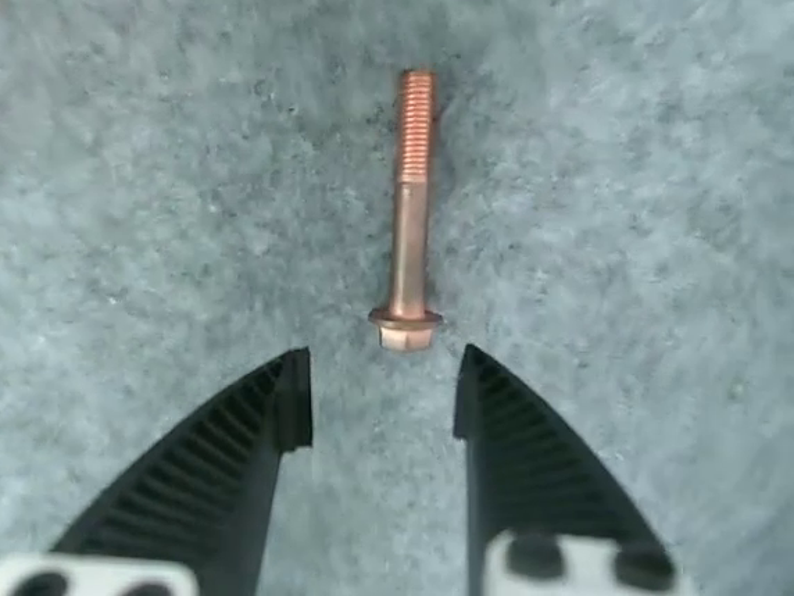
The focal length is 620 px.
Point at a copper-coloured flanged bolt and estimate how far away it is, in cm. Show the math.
Pixel: (408, 202)
Edges: (406, 71), (406, 349)
Apparent size = 349 − 71 = 278 px
Actual size ≈ 7.5 cm
Distance from the camera = focal length × actual size / apparent size = 620 × 7.5 / 278 = 16.7 cm
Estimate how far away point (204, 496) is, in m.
0.090
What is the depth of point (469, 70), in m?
0.172
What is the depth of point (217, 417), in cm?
10.9
